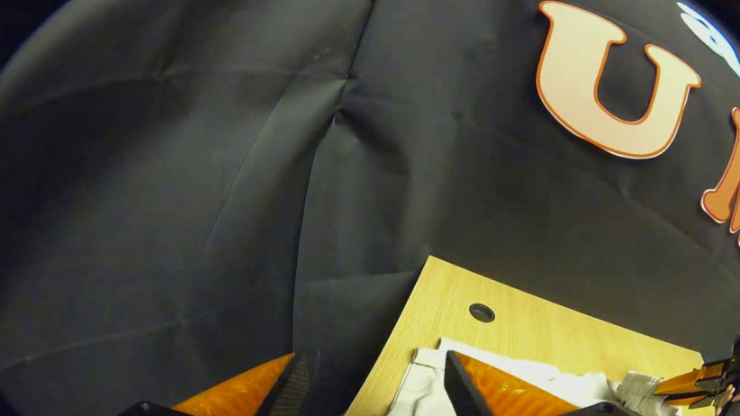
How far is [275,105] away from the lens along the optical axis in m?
0.359

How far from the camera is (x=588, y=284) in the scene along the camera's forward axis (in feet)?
1.612

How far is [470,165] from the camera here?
0.532 meters

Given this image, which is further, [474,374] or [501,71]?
[501,71]

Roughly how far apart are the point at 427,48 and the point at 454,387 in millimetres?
515

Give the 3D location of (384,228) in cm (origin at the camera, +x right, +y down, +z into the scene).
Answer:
(2.9, 4.4, 55.4)

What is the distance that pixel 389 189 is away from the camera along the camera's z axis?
1.735 ft

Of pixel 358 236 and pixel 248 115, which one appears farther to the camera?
pixel 358 236

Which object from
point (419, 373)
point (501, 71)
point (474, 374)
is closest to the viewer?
point (474, 374)

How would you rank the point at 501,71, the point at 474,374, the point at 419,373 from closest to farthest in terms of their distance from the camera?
the point at 474,374 → the point at 419,373 → the point at 501,71

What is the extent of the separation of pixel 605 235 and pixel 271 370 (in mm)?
627

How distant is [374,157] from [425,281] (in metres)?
0.289

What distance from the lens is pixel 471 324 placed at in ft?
1.445

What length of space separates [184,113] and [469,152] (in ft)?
1.562

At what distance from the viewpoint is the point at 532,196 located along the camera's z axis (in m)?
0.502

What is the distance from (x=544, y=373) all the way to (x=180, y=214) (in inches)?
22.96

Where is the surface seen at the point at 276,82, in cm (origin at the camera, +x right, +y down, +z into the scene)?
(-12.4, -19.5, 34.1)

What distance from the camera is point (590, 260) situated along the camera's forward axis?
475mm

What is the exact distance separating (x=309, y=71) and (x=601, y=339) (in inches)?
32.59

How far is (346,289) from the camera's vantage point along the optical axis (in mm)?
556

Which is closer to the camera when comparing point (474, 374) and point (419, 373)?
point (474, 374)

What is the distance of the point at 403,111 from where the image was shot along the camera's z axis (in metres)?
0.466

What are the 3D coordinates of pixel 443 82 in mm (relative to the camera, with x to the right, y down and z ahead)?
(125, -255, 453)
